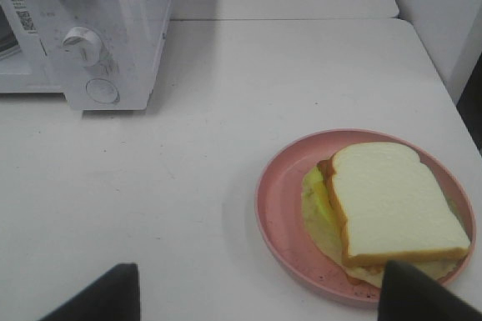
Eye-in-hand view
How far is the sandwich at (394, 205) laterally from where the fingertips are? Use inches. right by 5.0 inches
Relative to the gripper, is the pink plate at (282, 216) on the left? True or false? false
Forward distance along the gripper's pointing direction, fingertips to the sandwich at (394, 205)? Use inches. ~9.5 inches
